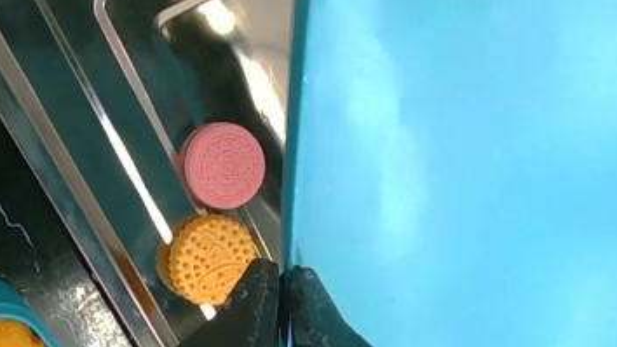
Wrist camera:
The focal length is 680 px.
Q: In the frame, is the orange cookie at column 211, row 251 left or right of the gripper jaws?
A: Left
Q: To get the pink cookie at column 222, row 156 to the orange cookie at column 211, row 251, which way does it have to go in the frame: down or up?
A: Down
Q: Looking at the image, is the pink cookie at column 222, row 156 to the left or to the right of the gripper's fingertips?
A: Left
